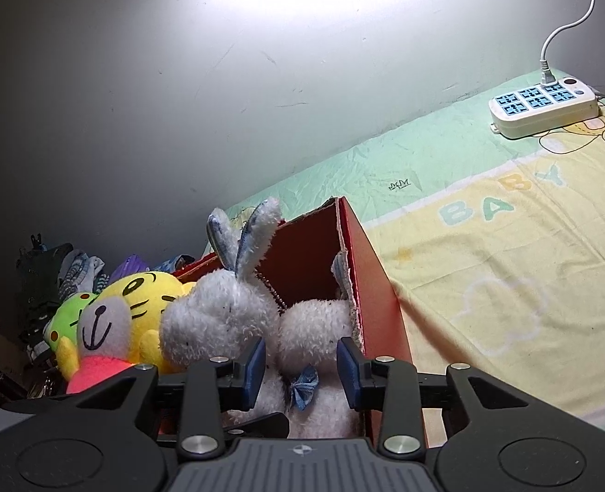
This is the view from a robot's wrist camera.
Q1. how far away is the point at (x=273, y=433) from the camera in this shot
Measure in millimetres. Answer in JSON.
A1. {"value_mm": 162}

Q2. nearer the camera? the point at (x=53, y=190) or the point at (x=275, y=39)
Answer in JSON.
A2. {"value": "point at (x=275, y=39)"}

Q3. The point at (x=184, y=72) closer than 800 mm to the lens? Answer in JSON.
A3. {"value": true}

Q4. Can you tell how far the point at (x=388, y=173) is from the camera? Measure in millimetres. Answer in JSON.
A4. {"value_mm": 507}

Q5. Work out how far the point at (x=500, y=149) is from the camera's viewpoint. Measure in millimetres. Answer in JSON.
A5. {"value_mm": 403}

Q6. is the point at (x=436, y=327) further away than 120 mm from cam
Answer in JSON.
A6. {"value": true}

